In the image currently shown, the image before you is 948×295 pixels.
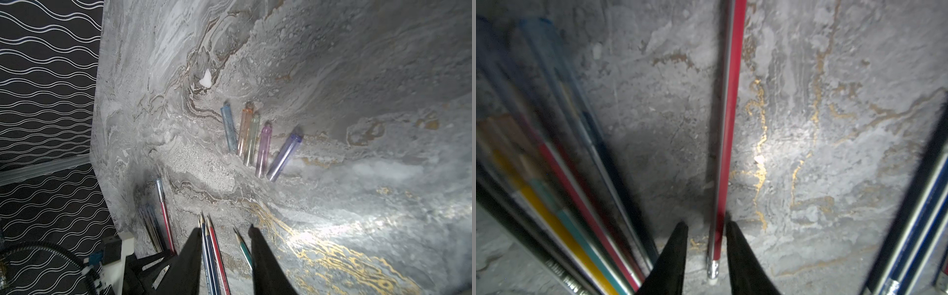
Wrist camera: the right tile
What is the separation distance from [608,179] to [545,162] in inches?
1.13

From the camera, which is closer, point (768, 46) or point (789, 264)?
point (768, 46)

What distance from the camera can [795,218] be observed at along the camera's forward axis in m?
0.10

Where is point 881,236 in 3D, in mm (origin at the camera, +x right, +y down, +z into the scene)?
(110, 58, 105)

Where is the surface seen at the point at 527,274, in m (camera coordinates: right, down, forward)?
(-0.115, 0.080, 0.104)

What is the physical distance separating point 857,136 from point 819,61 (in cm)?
4.3

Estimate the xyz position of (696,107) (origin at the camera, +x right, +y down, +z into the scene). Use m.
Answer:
(-0.006, -0.014, 0.077)

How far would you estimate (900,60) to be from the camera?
0.245 ft

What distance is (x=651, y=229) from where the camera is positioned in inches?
3.72

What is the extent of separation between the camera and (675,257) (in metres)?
0.07

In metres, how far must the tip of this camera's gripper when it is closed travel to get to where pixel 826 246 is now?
0.08

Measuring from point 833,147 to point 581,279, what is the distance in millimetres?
166

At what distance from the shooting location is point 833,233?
10.2 centimetres

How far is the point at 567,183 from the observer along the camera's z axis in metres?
0.08

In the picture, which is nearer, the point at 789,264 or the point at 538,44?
the point at 538,44

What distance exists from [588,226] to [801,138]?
4.72 inches

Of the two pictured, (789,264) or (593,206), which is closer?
(593,206)

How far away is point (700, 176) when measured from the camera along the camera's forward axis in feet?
0.29

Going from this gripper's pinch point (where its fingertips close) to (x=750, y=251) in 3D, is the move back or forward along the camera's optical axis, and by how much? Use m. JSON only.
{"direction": "back", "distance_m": 0.025}

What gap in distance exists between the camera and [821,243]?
0.10 metres

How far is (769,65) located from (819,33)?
0.077ft

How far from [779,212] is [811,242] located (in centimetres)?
3.3

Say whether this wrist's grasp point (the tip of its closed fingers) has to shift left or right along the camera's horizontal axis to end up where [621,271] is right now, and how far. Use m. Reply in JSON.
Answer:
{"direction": "left", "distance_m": 0.051}

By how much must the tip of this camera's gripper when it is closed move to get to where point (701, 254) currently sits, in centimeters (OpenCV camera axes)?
(-0.4, 1.6, 0.7)

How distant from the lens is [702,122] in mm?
79
